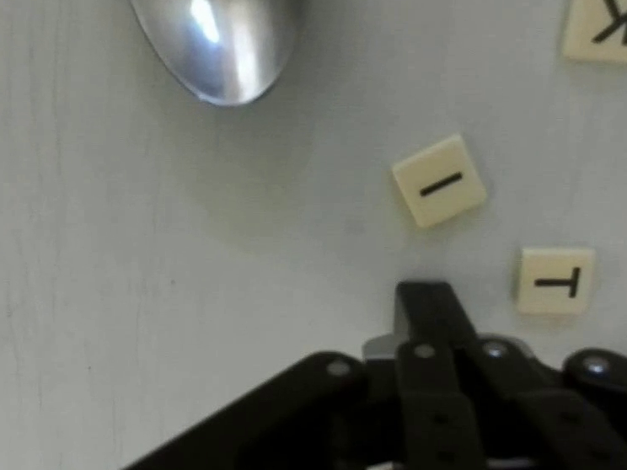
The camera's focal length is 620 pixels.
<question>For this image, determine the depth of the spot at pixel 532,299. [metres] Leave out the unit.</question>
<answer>0.166</answer>
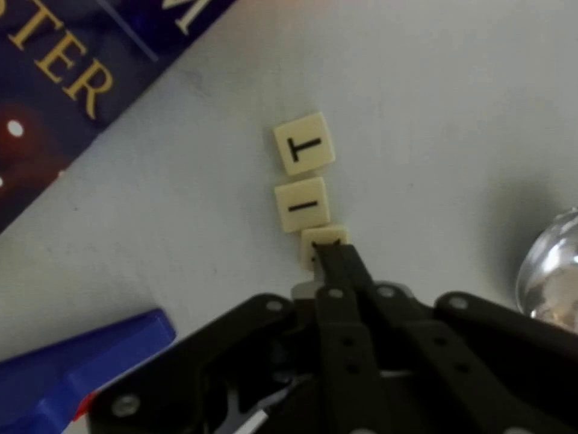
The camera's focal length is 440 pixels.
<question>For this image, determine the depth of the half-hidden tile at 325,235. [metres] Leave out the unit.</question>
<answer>0.172</answer>
